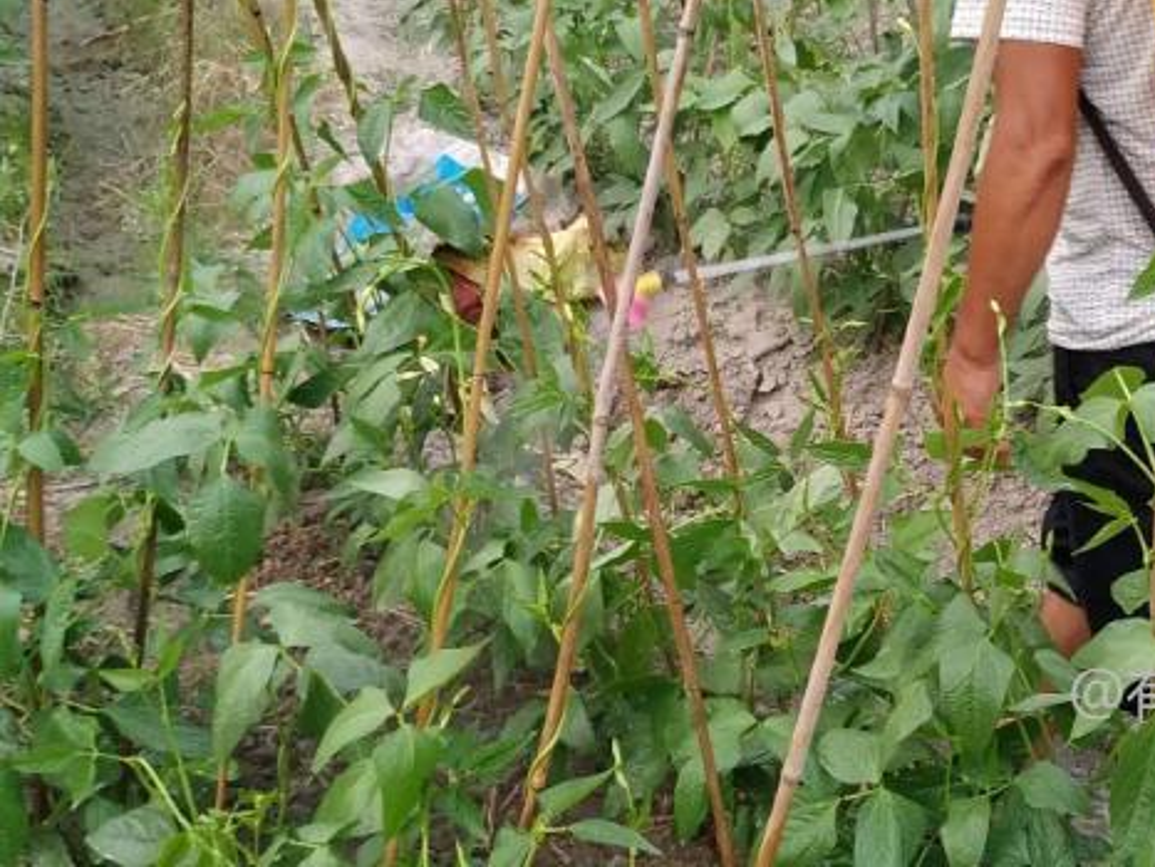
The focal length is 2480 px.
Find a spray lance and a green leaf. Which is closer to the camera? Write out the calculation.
Spray lance: at (762, 266), depth ≈ 402.9 cm
Green leaf: at (157, 444), depth ≈ 234.6 cm
Compare the depths: 234.6 < 402.9
Closer: green leaf
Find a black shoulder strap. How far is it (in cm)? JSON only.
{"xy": [1124, 169], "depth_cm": 258.8}
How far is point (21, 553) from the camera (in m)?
2.42
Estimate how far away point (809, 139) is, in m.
3.68
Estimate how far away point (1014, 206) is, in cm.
254.4
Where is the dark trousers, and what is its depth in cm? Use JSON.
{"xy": [1136, 489], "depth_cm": 271.8}
